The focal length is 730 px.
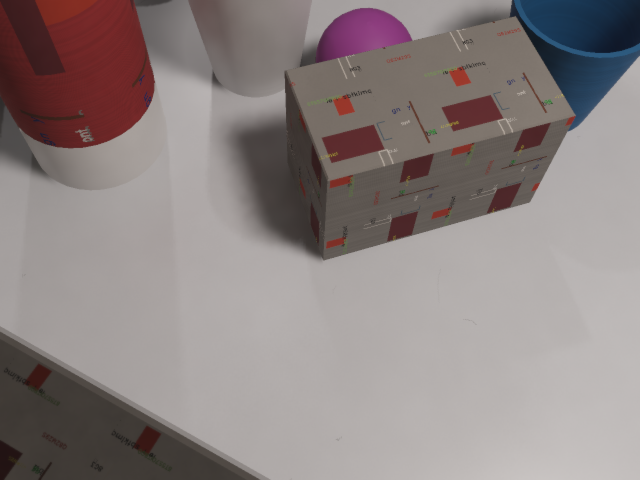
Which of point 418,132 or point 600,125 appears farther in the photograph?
point 600,125

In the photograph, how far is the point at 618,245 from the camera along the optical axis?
0.395m

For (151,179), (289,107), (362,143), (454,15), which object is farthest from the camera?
(454,15)

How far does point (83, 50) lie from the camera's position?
1.040ft

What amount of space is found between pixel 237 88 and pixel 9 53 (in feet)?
0.485

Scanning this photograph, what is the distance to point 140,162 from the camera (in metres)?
0.402

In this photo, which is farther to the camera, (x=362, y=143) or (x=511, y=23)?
(x=511, y=23)

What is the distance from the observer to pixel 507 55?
1.157 ft

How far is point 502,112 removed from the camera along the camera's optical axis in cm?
33.6

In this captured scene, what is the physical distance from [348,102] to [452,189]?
70mm

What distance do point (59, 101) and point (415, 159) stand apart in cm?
16.5

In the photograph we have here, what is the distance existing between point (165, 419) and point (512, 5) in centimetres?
27.0

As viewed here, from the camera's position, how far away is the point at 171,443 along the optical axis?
1.197 meters

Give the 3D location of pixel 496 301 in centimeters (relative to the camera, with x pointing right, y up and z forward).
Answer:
(9.1, -3.2, 37.8)

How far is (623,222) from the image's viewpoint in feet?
1.317

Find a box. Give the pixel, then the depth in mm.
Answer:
[421,134], 329 mm

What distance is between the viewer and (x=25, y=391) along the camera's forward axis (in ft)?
4.045

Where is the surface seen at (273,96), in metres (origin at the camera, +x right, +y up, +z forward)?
(-0.028, 0.086, 0.438)
